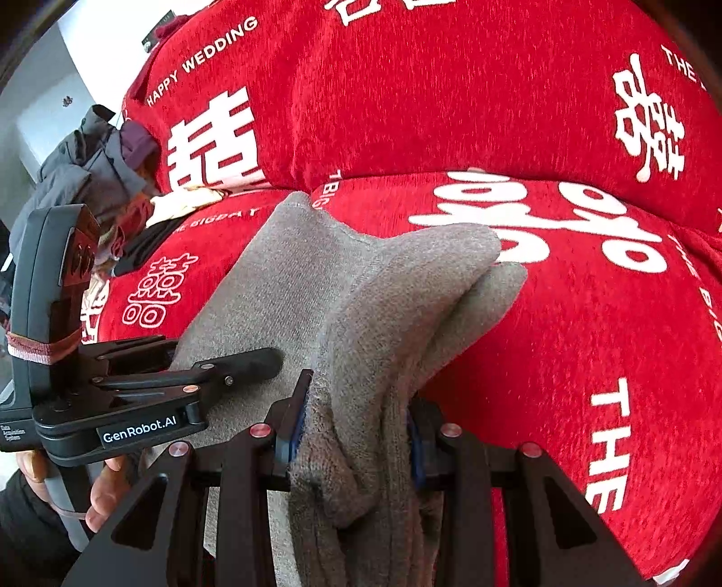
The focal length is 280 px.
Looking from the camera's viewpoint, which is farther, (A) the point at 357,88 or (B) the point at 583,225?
(A) the point at 357,88

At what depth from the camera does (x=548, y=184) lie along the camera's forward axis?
30.5 centimetres

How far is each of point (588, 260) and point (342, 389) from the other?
288mm

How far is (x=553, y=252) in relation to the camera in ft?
0.77

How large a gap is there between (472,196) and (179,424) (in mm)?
395

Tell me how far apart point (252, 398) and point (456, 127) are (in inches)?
15.86

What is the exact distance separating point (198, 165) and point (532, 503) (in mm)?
772

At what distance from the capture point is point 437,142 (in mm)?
345

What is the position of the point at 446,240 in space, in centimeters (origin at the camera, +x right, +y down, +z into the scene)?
(4.4, -3.2, 12.7)

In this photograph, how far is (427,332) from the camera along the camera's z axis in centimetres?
10.8

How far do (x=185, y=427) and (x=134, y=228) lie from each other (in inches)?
27.89

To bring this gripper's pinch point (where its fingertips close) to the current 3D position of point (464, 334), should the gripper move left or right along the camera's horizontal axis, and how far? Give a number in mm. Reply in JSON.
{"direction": "right", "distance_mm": 44}

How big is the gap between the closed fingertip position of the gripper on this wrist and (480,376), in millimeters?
107

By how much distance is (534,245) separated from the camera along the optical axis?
0.25 meters

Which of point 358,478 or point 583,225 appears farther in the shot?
point 583,225

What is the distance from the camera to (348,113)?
0.36 meters

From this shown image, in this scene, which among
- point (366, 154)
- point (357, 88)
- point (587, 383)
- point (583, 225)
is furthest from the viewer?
point (366, 154)

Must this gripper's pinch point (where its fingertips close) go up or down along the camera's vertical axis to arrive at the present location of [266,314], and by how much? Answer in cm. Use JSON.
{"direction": "up", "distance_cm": 3.2}

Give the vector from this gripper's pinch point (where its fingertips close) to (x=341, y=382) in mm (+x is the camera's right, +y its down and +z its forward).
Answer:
(-6, -9, -28)

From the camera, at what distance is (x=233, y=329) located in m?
0.16

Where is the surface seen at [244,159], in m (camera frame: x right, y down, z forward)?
(-0.236, -0.318, 0.505)

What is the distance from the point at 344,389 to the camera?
0.10 meters

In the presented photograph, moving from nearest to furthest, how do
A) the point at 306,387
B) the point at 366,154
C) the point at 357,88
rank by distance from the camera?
1. the point at 306,387
2. the point at 357,88
3. the point at 366,154

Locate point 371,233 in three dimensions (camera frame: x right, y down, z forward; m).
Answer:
(0.020, -0.090, 0.330)

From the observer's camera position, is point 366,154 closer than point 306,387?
No

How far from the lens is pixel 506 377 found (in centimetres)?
17.7

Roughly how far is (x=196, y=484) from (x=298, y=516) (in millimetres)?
34
